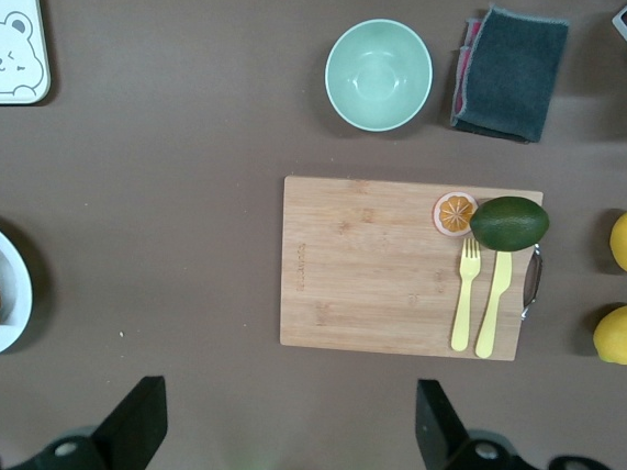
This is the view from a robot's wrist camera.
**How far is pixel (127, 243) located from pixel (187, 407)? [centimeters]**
Close to 26.9 cm.

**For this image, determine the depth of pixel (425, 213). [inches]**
Approximately 21.4 in.

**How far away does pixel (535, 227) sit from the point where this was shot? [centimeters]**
About 47.6 cm from the camera.

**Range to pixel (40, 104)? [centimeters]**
It's about 56.9 cm away.

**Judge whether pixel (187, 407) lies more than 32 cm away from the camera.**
yes

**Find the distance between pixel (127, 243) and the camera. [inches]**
Roughly 23.8 in.

